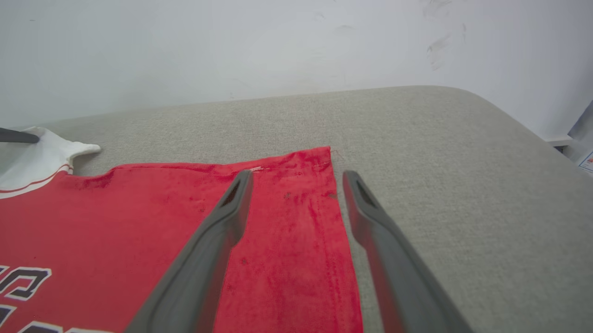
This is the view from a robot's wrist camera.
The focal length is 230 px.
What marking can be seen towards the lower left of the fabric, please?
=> White lettering or shapes with dark outlines
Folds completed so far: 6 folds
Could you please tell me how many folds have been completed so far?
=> 6 folds
Give me the range from the camera to the pale wall at [278, 46]. Measure in meters. Digits only.
=> 0.487
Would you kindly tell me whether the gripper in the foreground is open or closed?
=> Open
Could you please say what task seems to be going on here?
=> The robot seems to be handling or folding a piece of fabric on a table.
The surface at [65, 165] — depth? Measure in meters. Digits only.
=> 0.247
